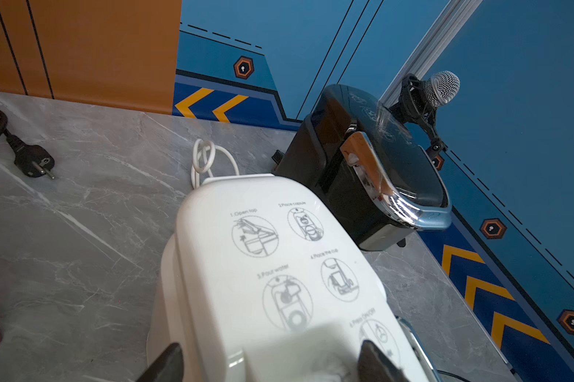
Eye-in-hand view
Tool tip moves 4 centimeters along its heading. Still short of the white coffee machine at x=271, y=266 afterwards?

No.

